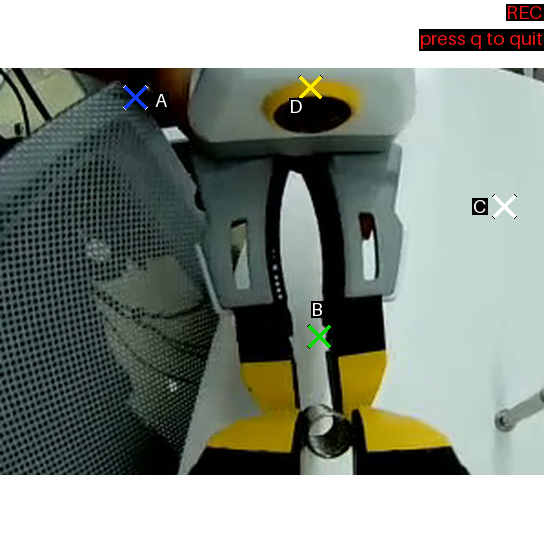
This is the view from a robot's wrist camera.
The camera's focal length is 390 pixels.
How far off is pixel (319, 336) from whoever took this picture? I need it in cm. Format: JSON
{"value_cm": 26.6}
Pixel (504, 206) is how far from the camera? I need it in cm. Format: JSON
{"value_cm": 33.7}
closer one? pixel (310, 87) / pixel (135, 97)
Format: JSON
{"value": "pixel (310, 87)"}
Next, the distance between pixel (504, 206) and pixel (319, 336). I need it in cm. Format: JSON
{"value_cm": 24.2}
